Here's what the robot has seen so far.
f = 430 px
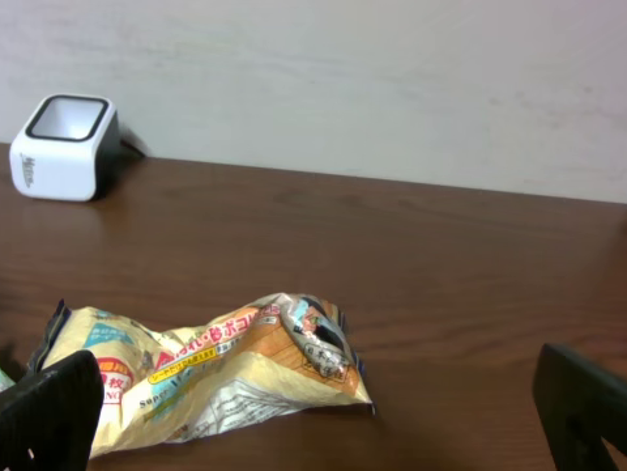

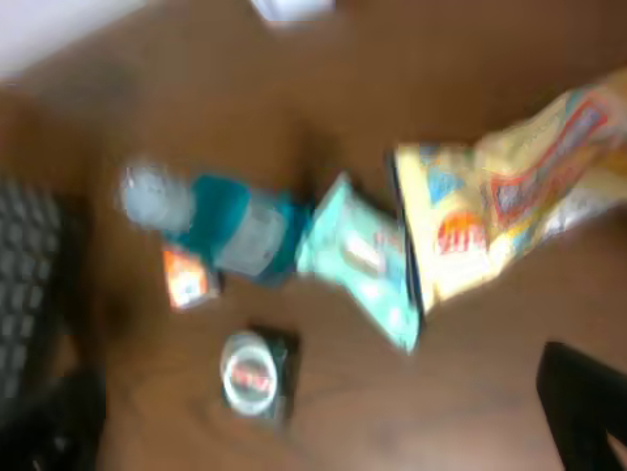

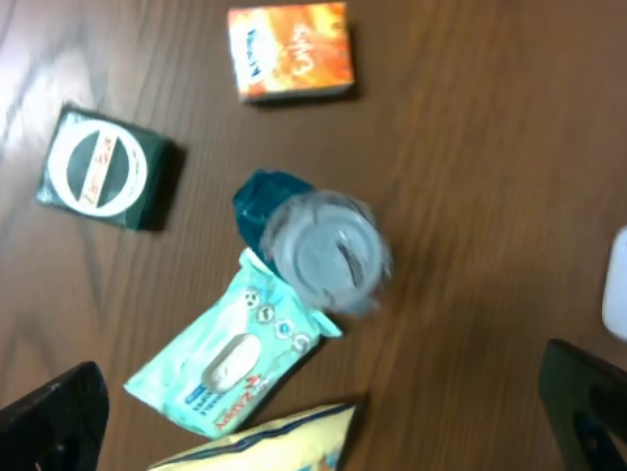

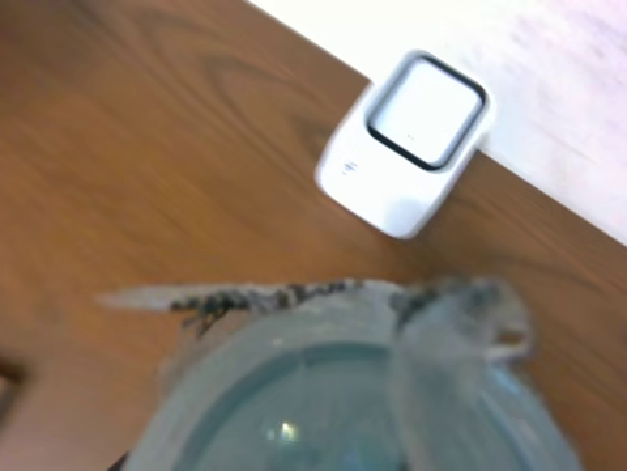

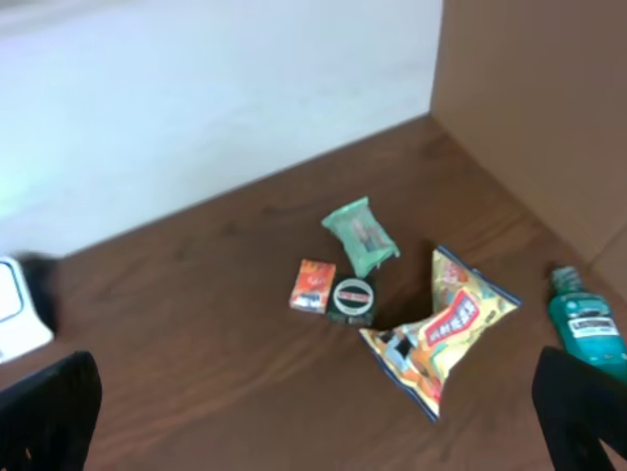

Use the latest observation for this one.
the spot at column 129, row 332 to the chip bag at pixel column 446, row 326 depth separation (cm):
11.0
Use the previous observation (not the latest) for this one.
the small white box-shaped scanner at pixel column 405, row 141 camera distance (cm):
31.2
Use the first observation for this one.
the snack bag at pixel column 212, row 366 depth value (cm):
22.6
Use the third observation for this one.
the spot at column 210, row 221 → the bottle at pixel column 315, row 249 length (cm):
17.7
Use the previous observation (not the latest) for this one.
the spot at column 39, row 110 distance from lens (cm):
33.0
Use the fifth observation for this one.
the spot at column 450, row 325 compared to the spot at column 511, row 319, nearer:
spot at column 450, row 325
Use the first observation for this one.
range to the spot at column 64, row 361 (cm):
8.5
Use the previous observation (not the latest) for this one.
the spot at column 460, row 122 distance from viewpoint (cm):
31.6
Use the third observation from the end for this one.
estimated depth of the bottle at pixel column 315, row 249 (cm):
13.0
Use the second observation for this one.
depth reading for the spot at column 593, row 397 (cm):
7.5
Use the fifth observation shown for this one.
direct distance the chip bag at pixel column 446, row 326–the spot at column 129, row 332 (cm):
44.8
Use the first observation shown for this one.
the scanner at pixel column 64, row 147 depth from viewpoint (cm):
44.7
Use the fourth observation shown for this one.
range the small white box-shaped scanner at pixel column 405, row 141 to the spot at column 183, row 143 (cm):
17.8
